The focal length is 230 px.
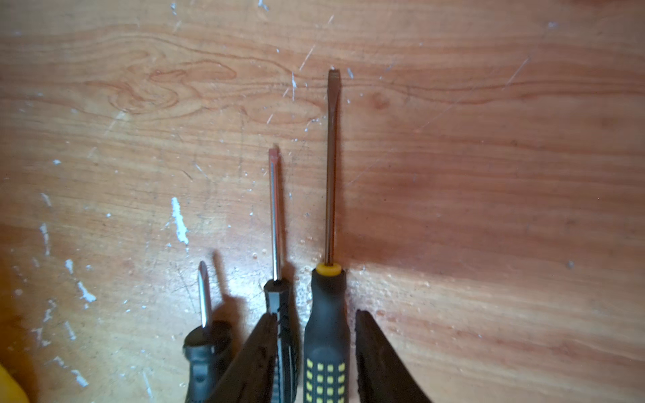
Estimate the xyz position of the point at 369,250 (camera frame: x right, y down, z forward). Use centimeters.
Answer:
(3.0, 2.7, 12.7)

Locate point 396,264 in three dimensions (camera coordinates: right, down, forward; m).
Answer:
(0.045, 0.035, 0.126)

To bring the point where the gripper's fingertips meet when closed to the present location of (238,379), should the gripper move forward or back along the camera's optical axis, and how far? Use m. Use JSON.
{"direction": "back", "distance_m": 0.033}

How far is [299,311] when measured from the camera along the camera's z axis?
137mm

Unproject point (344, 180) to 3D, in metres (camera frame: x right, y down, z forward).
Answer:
(0.015, -0.009, 0.124)

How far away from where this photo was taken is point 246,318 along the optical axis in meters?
0.14

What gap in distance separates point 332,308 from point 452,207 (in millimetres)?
80

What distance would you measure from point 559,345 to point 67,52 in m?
0.32

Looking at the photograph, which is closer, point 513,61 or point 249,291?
point 513,61

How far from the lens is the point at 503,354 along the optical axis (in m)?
0.12

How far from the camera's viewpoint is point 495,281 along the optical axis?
12.1 centimetres

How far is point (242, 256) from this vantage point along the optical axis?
13.8cm

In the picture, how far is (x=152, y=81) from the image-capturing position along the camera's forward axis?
0.433 ft

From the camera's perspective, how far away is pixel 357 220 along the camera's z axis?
0.13 metres

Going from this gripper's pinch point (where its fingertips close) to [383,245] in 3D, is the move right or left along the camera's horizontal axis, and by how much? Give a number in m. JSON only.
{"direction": "right", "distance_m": 0.037}

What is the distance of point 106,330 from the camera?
0.16m

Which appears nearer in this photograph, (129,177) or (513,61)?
(513,61)

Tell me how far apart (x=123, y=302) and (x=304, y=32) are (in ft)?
0.64

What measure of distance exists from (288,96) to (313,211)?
0.197ft

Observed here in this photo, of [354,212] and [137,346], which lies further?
[137,346]

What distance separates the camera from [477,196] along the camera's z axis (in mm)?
117

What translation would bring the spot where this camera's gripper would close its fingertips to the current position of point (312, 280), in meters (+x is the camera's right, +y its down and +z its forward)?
(-0.002, -0.010, 0.024)

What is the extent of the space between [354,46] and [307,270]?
0.12 m

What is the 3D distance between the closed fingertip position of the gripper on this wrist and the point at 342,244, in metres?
0.04

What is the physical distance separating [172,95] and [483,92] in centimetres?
16.7
